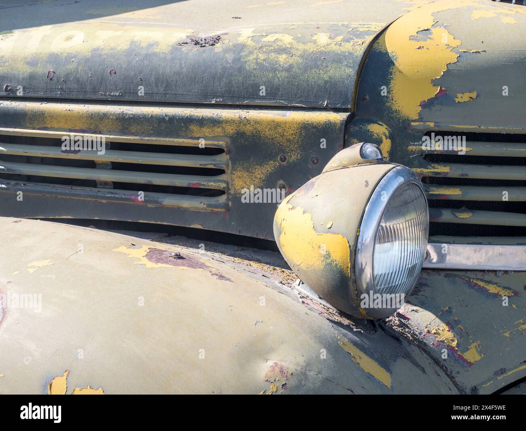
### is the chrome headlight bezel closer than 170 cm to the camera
yes

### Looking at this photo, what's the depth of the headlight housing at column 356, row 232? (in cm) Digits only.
108.7

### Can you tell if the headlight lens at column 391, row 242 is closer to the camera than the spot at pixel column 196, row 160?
yes

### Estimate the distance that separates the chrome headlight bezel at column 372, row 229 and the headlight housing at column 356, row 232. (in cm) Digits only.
2.1

